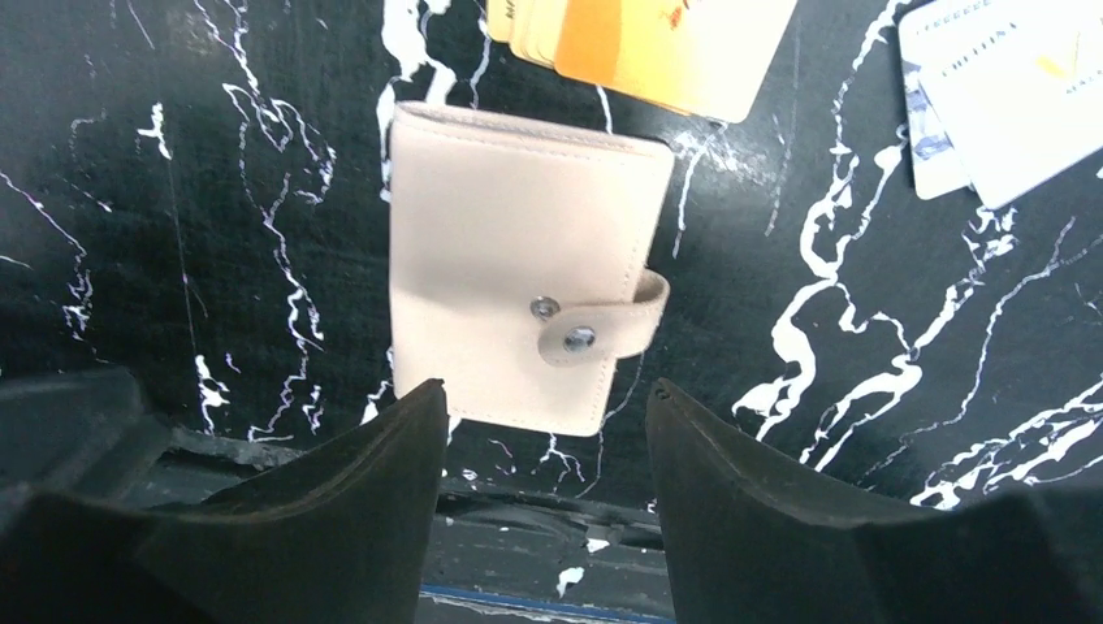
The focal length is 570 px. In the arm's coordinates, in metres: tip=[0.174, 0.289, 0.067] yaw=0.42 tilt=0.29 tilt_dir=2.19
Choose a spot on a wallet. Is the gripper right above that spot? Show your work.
Wallet: at (530, 298)
Where the gripper would land: (549, 345)
Error right in the image ≈ -0.006 m
Error up in the image ≈ 0.008 m
Image right, in the arm's axes = (cos(yaw), sin(yaw)) = (cos(0.42), sin(0.42)) = (0.913, 0.408)
Image up, in the arm's axes = (-sin(yaw), cos(yaw)) = (-0.408, 0.913)
Move = error right * image right + error up * image up = -0.006 * (0.913, 0.408) + 0.008 * (-0.408, 0.913) = (-0.009, 0.005) m
Target = tip + move = (0.174, 0.289) + (-0.009, 0.005) = (0.165, 0.294) m
Length of the move = sqrt((-0.009)^2 + 0.005^2) = 0.010 m
Lined up (within 0.02 m)? 0.010 < 0.02, so yes
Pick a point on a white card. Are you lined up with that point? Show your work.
White card: at (1012, 83)
Where the gripper would land: (549, 345)
Error right in the image ≈ 0.121 m
Error up in the image ≈ 0.070 m
Image right, in the arm's axes = (cos(yaw), sin(yaw)) = (cos(0.42), sin(0.42)) = (0.913, 0.408)
Image up, in the arm's axes = (-sin(yaw), cos(yaw)) = (-0.408, 0.913)
Move = error right * image right + error up * image up = 0.121 * (0.913, 0.408) + 0.070 * (-0.408, 0.913) = (0.082, 0.113) m
Target = tip + move = (0.174, 0.289) + (0.082, 0.113) = (0.256, 0.402) m
Length of the move = sqrt(0.082^2 + 0.113^2) = 0.140 m
Lined up (within 0.02 m)? 0.140 >= 0.02, so no
